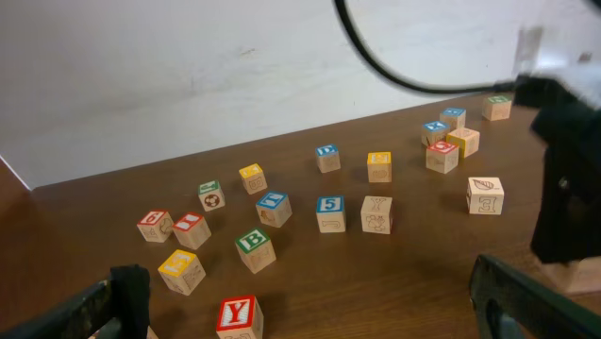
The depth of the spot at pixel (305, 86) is 0.581 metres.
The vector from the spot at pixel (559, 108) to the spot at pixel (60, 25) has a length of 0.665 metres.
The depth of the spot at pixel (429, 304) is 0.256 metres.
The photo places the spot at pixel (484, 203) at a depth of 0.322 metres.
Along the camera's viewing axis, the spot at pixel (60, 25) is 0.499 metres out.
